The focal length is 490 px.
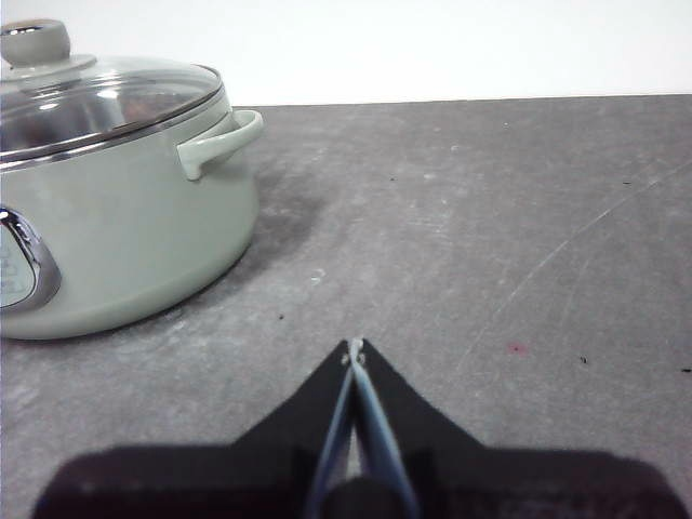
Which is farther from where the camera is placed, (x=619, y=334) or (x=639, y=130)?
(x=639, y=130)

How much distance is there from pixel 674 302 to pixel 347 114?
539 millimetres

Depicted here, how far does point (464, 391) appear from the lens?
0.273 metres

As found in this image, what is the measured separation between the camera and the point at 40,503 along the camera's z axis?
5.3 centimetres

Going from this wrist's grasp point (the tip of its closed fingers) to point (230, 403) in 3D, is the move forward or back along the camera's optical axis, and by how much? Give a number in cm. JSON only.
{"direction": "forward", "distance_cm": 15.0}

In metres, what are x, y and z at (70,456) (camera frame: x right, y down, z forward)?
(-0.153, 0.107, 0.264)

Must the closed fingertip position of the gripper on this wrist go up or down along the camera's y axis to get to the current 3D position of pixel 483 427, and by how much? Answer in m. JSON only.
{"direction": "down", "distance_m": 0.062}

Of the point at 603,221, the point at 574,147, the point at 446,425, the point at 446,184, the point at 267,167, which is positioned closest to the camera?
the point at 446,425

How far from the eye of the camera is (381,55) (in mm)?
741

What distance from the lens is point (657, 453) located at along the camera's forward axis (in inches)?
9.11

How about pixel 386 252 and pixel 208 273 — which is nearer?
pixel 208 273

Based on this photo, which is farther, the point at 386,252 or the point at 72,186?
the point at 386,252

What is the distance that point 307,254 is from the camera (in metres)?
0.414

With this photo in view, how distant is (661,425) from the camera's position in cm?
24.4

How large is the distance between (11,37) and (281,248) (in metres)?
0.236

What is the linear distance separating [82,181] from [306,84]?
1.890ft

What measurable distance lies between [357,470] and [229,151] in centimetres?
20.9

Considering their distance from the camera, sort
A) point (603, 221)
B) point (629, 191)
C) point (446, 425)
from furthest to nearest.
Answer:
point (629, 191), point (603, 221), point (446, 425)

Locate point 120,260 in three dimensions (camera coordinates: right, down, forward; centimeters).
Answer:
(-14.6, 0.1, 30.6)

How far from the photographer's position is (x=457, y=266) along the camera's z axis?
376 millimetres

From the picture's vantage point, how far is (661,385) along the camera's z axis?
264 mm

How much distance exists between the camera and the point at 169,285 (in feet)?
1.089

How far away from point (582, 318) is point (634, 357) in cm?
4.0

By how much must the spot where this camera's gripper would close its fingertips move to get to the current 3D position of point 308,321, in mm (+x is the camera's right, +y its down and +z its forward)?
(-32, 19, 206)

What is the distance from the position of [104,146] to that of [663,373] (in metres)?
0.338

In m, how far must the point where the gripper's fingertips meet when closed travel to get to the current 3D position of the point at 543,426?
0.163

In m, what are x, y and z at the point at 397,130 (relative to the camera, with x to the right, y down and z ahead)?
(0.058, -0.172, 0.657)
